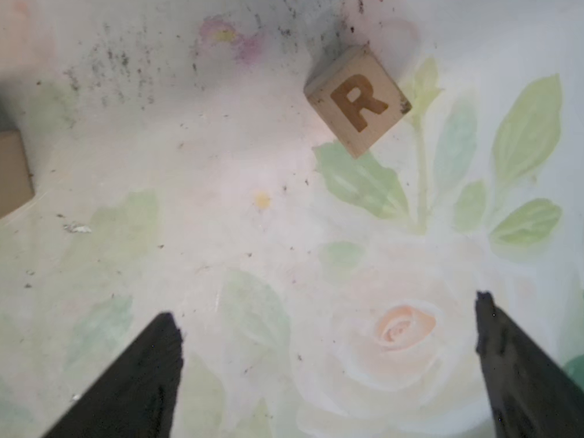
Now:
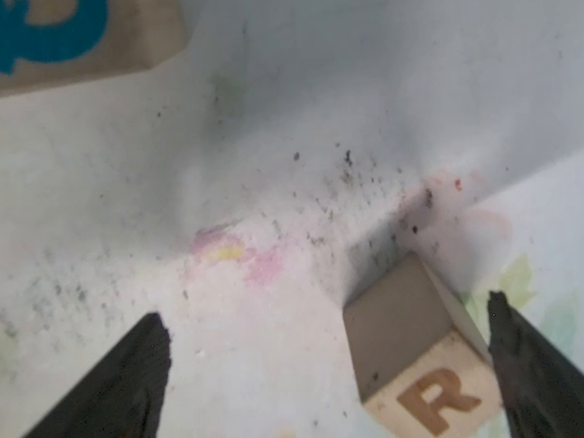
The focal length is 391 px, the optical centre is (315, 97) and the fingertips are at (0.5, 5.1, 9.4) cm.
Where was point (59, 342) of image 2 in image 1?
[107, 98]
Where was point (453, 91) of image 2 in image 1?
out of view
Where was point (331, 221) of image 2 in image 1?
[294, 17]
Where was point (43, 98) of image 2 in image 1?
out of view
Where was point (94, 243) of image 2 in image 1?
[137, 21]
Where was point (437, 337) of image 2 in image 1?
[354, 54]
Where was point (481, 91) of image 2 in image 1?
out of view
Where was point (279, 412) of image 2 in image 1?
[258, 174]
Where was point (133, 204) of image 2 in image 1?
out of view
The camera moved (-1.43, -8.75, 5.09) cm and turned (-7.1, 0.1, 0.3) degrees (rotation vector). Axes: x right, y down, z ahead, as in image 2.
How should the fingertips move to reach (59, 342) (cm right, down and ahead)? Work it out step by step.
Same point in image 1: (107, 98)
Lens distortion: small
Corrected for the turn = (107, 98) rotated by (7.1, -0.1, -0.3) degrees = (104, 50)
Parallax in y = 50 - 342 = -292 px
Pixels from centre = 50 - 97 = -47 px
Depth = (focal length * move down - pixels from centre * move ahead) / parallax = (391 * (-8.75) - (-47) * 5.09) / (-292) = (-3421.25 - (-239.23)) / (-292) = -3182.02 / (-292) = 10.9 cm
Right of the camera ~ -7.2 cm
Down from the camera ~ 6.4 cm
From the fingertips = (right, down, depth) - fingertips = (-7.2, 6.4, 10.9) - (0.5, 5.1, 9.4) = (-7.7, 1.3, 1.5) cm
Between the fingers? no
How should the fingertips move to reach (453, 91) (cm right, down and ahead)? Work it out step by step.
Same point in image 1: out of view, so can't triangulate
Estimated depth ~ 11.0 cm
Right of the camera = (x - centre x) * depth / focal length = (453 - 315) * 11.0 / 391 = 3.9 cm
Down from the camera = (y - centre y) * depth / focal length = (91 - 97) * 11.0 / 391 = -0.2 cm
From the fingertips = (right, down, depth) - fingertips = (3.9, -0.2, 11.0) - (0.5, 5.1, 9.4) = (3.4, -5.3, 1.6) cm
Between the fingers? no
